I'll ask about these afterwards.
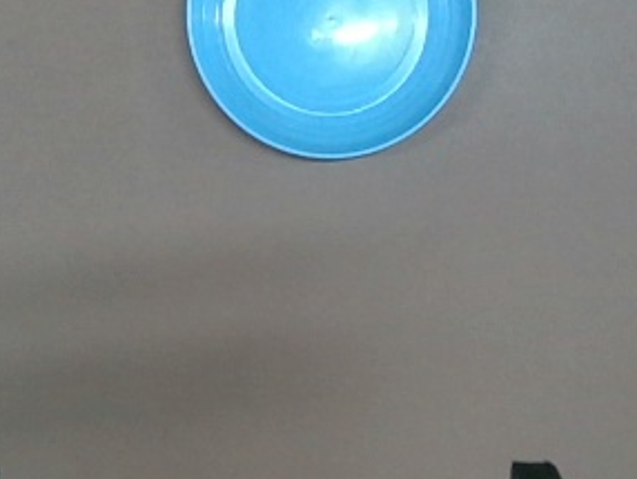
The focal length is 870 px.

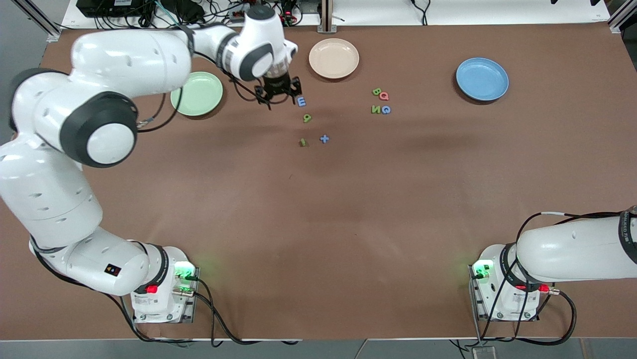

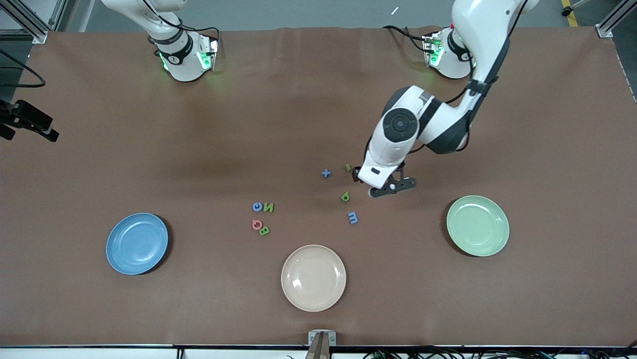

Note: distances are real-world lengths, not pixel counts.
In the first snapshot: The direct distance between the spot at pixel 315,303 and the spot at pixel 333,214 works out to 0.066 metres.
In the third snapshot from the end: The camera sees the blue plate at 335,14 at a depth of 0.591 metres.
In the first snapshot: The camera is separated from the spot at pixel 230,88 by 0.592 metres.
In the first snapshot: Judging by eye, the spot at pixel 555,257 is 0.619 metres from the camera.
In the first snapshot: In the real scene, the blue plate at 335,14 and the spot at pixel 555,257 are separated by 0.233 metres, point to point.
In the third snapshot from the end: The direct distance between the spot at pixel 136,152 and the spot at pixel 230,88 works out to 0.085 metres.
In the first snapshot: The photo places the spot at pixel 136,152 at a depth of 0.618 metres.
